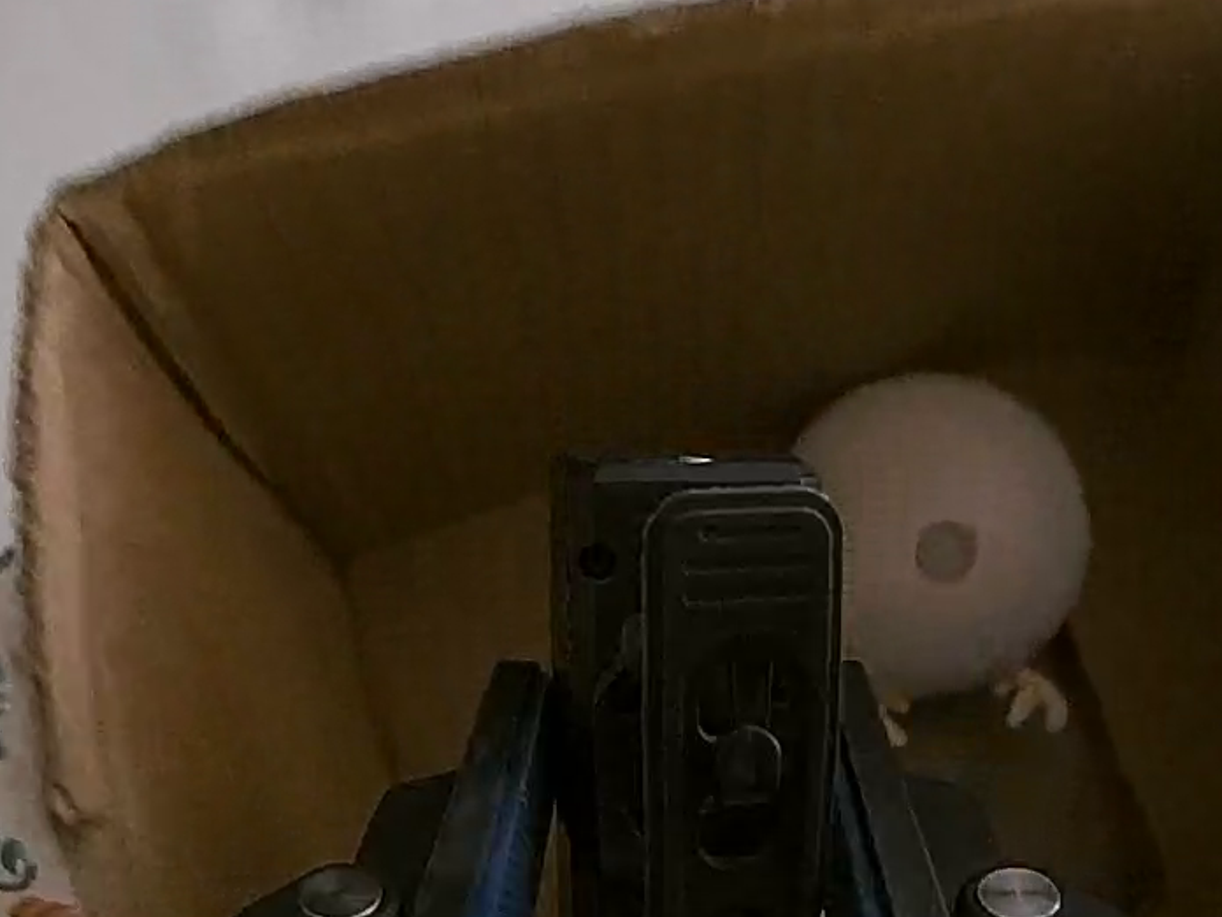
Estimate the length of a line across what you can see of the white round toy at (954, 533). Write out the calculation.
Actual size ≈ 7.0 cm
Edges: (914, 374), (994, 686)
Size in pixels = √((994 - 914)² + (686 - 374)²) = 322 px
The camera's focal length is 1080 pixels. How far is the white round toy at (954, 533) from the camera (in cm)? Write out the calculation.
Depth = focal length · actual size / size in pixels = 1080 · 7.0 / 322 = 23.5 cm
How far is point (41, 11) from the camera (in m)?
0.330
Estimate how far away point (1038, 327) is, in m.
0.251
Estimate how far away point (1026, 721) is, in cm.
23.5
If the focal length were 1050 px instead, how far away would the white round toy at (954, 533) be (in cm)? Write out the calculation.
Depth = focal length · actual size / size in pixels = 1050 · 7.0 / 322 = 22.8 cm
